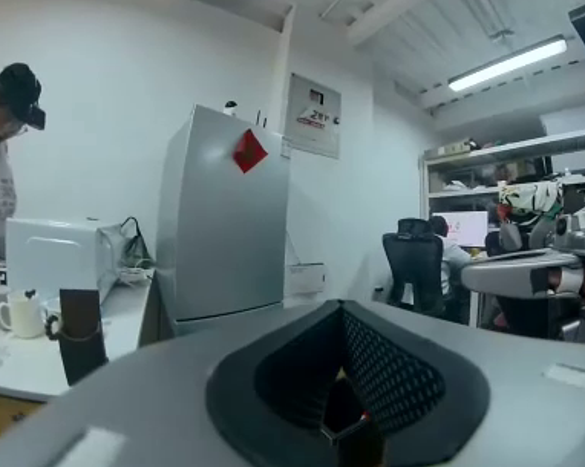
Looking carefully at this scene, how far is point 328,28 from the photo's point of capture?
1.557 m

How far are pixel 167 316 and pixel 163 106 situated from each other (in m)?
1.227

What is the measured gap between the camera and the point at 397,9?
3.817 feet

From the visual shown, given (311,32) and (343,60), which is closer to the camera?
(311,32)

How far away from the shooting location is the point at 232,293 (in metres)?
1.005

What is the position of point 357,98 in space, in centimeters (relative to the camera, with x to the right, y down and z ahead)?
(54.2, -118.5, 174.9)

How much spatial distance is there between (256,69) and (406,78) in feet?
6.502

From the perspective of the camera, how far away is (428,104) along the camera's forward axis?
2513 millimetres

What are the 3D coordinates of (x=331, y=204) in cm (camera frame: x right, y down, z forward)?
(28.5, -21.3, 168.1)

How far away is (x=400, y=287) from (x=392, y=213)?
0.941 m

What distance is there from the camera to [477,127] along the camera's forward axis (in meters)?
2.452

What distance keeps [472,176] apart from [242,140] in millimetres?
3067

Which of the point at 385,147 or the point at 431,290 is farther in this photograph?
the point at 385,147

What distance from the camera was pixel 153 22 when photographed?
3.763 ft

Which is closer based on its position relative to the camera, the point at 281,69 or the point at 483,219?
the point at 281,69

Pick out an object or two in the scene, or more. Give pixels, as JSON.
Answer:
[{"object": "holder", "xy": [81, 333]}]

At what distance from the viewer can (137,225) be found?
1311 mm

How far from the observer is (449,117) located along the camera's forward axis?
2.611 m
